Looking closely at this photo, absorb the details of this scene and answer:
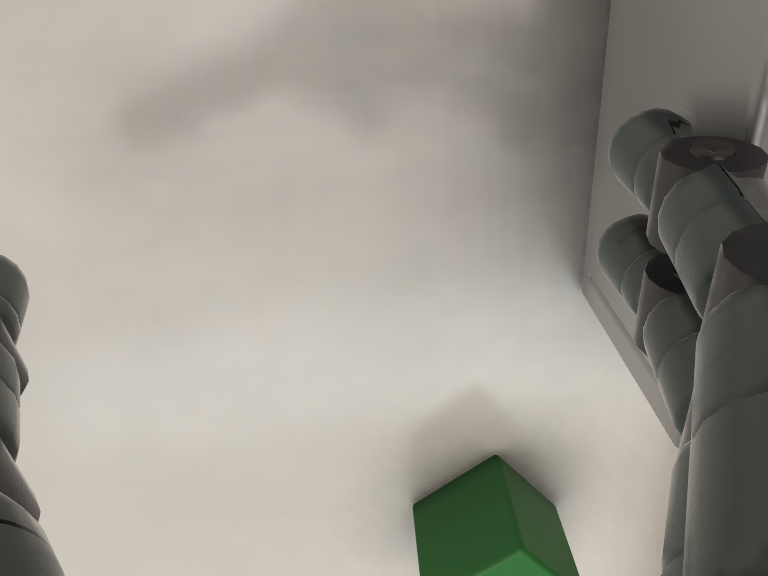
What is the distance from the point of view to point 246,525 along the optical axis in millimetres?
254

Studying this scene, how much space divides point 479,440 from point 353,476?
0.167 feet

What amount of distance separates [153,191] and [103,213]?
1.7 cm

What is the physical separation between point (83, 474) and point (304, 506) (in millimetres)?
85

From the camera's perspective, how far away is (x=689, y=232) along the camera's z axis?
0.089 meters

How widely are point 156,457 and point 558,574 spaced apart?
150 mm

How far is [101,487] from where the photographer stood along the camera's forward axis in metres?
0.239

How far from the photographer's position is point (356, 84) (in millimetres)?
165

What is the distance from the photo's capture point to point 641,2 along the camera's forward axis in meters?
0.139

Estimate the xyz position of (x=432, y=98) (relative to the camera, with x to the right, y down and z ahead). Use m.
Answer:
(0.013, -0.051, 0.168)

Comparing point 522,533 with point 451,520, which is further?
point 451,520

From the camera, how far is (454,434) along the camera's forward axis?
0.233 meters

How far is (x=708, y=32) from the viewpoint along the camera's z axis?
0.372ft

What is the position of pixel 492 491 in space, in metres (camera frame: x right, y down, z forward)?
(0.039, 0.074, 0.227)

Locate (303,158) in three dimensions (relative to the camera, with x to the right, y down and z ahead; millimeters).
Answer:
(-23, -36, 175)

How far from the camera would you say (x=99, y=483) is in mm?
237

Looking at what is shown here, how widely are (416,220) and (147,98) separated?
0.081 m

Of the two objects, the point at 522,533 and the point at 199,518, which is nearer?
the point at 522,533

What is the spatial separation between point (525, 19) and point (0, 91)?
0.136m

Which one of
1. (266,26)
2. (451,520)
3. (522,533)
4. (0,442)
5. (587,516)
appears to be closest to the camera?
(0,442)

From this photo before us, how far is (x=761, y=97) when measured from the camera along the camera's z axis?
3.98 inches

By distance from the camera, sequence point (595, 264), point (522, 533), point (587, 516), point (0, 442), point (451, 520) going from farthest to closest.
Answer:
point (587, 516) → point (451, 520) → point (522, 533) → point (595, 264) → point (0, 442)

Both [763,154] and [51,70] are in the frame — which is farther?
[51,70]
